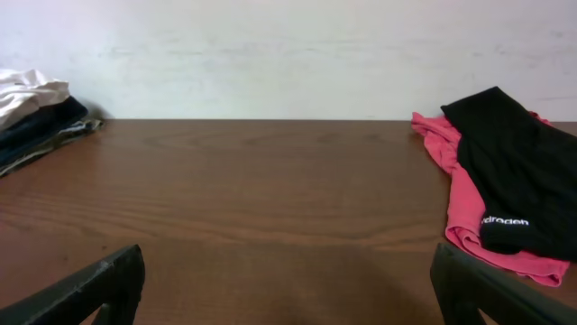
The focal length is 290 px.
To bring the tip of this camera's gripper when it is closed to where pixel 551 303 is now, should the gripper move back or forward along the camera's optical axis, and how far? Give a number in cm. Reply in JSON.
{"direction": "back", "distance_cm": 3.4}

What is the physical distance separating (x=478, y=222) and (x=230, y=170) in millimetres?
333

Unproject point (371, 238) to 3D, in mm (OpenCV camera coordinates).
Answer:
(96, 86, 324)

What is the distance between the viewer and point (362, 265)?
0.963ft

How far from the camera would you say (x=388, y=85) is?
1.857 ft

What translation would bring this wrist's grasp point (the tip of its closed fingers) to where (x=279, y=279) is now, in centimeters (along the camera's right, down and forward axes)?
(-0.6, 8.0, 18.8)

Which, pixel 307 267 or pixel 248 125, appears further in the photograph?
pixel 248 125

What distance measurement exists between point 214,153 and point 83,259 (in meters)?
0.25

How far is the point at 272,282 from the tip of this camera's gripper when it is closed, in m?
0.20

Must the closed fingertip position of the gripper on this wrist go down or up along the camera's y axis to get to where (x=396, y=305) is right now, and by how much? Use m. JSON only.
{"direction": "down", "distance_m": 0.092}

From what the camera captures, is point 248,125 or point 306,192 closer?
point 306,192

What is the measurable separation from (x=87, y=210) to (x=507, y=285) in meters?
0.45

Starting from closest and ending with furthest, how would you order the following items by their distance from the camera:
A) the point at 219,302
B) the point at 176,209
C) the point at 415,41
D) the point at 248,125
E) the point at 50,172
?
the point at 219,302, the point at 176,209, the point at 50,172, the point at 415,41, the point at 248,125

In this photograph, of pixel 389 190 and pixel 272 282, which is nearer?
pixel 272 282

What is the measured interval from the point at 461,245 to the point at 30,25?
82.8 cm

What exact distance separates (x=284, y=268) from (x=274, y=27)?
1.388 ft

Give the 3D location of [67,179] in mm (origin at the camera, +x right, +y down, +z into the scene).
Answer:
(-338, 28, 448)

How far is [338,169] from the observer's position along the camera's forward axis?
45.1cm

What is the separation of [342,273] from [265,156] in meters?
0.25

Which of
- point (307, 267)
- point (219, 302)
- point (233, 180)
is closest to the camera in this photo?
point (219, 302)

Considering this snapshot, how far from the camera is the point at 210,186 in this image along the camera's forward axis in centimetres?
42.0

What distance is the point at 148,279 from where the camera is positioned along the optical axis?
288 mm

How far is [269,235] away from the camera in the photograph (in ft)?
1.10

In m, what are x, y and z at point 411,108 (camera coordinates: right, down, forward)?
(0.252, -0.105, 0.585)

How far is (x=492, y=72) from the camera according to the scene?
21.07 inches

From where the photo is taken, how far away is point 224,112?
62.8cm

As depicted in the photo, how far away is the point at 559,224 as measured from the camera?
0.30m
